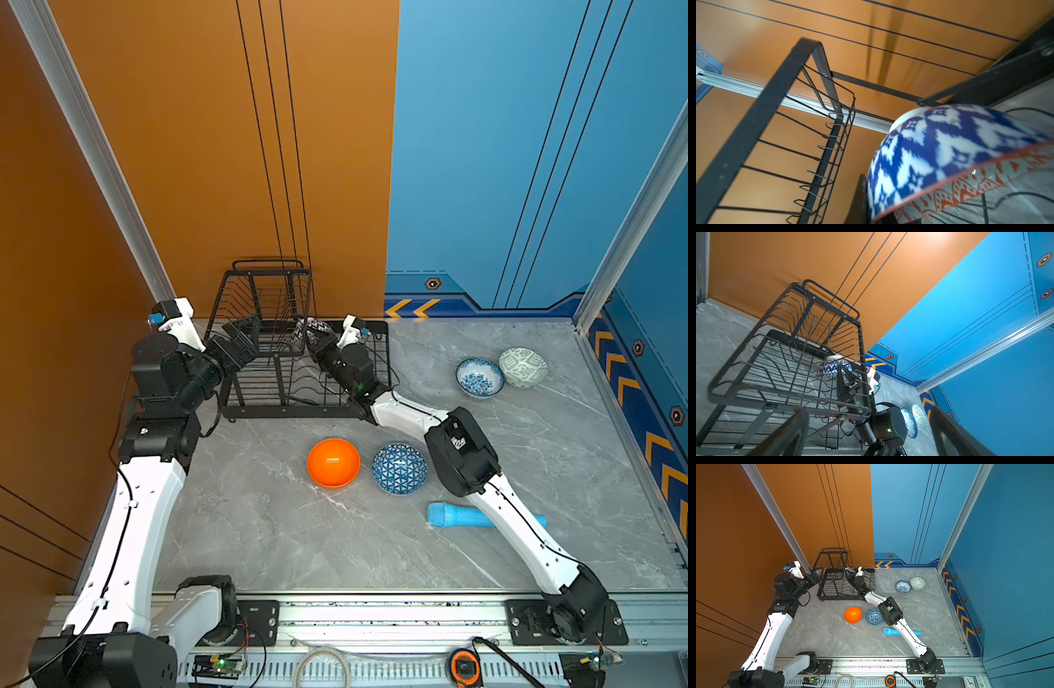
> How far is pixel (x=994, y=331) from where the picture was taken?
The camera sees pixel (x=994, y=331) at a depth of 27 in.
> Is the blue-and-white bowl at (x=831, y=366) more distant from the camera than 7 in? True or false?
true
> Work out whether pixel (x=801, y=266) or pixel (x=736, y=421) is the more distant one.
Seen from the camera, of pixel (x=801, y=266) and pixel (x=736, y=421) the further one is pixel (x=801, y=266).
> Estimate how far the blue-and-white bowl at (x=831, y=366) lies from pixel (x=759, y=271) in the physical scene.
The distance separating pixel (x=759, y=271) and the blue-and-white bowl at (x=831, y=366) is roughly 14 in.
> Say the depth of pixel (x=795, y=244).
Looking through the camera, pixel (x=795, y=244) is about 14 in away.
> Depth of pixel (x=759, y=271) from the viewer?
The camera is separated from pixel (x=759, y=271) by 15 in.
